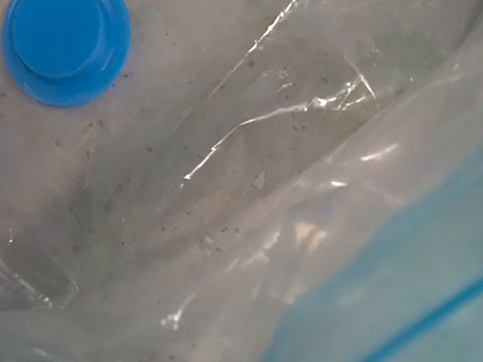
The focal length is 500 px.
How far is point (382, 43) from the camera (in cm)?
19.3
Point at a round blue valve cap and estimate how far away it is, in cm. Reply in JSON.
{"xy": [65, 35], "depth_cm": 18.6}
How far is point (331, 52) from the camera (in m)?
0.194
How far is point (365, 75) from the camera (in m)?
0.192
